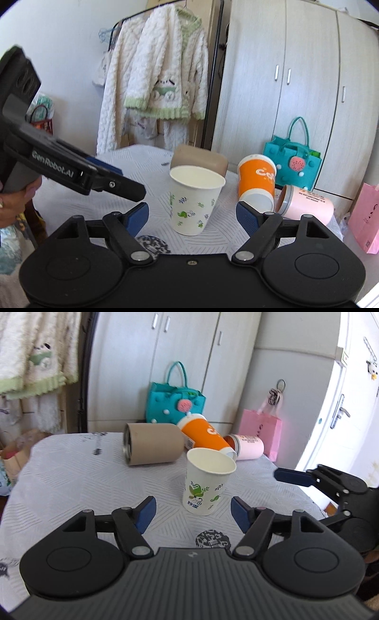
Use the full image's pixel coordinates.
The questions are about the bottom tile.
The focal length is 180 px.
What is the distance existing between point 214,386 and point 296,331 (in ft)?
2.24

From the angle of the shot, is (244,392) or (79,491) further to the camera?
(244,392)

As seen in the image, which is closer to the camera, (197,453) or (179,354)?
(197,453)

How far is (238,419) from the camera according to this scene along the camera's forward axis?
4.239ft

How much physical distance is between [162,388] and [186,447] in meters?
0.59

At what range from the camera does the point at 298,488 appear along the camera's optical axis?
37.7 cm

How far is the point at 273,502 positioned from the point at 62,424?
114.6 centimetres

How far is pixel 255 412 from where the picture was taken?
105.0 centimetres

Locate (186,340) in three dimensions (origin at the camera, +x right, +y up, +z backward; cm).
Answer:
(-2.3, 67.6, -85.7)

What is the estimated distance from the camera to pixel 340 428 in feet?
2.56

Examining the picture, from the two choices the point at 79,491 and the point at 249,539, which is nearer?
the point at 249,539

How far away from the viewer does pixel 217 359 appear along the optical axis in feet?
3.28

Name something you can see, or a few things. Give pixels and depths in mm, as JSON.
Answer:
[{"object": "table", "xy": [71, 477], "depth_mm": 240}, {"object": "orange cup", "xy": [204, 435], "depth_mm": 355}, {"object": "tan tumbler", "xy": [154, 444], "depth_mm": 293}, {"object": "pink cup", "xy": [249, 445], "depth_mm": 403}, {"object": "pink bag", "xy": [260, 430], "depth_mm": 1006}, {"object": "teal bag", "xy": [174, 403], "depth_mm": 835}]

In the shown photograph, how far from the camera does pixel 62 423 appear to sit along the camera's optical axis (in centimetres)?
86.4

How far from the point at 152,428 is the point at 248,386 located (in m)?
1.13

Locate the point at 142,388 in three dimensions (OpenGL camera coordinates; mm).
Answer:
(-270, 392, -915)

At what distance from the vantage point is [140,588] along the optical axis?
1.58 inches

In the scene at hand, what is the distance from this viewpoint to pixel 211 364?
3.301 feet
